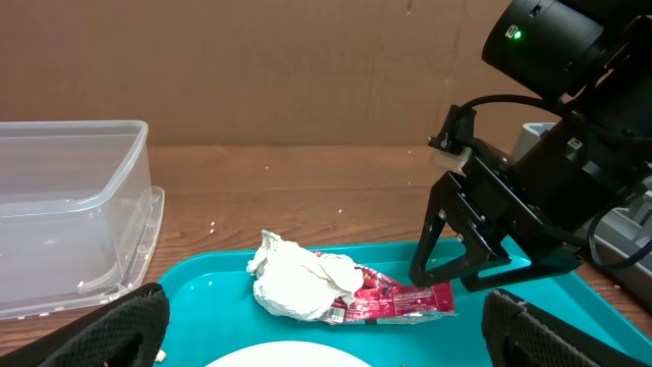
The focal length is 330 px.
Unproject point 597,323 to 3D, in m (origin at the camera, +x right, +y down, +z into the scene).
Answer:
(0.249, 0.128, 0.302)

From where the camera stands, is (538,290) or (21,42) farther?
(21,42)

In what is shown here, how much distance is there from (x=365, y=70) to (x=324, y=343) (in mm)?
450

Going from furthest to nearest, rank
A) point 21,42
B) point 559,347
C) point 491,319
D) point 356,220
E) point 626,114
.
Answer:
point 21,42 → point 356,220 → point 626,114 → point 491,319 → point 559,347

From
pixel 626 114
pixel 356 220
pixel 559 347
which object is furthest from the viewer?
pixel 356 220

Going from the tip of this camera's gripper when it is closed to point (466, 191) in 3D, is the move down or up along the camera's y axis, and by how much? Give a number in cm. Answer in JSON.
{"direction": "up", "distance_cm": 3.0}

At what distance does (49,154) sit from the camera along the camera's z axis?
382 mm

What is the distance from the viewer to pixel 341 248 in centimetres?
34.7

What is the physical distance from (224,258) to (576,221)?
284 millimetres

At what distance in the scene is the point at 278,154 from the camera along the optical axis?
575 mm

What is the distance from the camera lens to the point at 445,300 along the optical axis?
0.873 ft

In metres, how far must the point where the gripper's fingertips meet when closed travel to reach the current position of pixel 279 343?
0.164

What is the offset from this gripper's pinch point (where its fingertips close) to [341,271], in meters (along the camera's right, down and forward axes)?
(0.013, 0.039, 0.182)

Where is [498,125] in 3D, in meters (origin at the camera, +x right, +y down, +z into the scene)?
(0.347, -0.120, 0.667)

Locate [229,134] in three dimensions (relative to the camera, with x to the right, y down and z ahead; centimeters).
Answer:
(-17.4, -9.1, 59.2)

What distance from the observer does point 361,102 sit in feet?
1.962

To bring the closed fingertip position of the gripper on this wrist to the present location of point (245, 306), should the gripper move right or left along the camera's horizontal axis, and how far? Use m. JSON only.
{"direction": "left", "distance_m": 0.072}

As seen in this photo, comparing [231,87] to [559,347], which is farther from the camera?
[231,87]

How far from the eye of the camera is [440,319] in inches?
11.59

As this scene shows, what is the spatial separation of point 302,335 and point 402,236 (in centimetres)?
18.4

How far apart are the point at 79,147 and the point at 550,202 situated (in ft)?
1.524

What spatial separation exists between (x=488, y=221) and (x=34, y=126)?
18.23 inches

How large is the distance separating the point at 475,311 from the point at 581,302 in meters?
0.111

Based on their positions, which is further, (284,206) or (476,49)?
(476,49)

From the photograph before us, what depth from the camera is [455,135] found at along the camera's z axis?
251mm

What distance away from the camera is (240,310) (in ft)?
0.949

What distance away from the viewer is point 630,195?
0.184 m
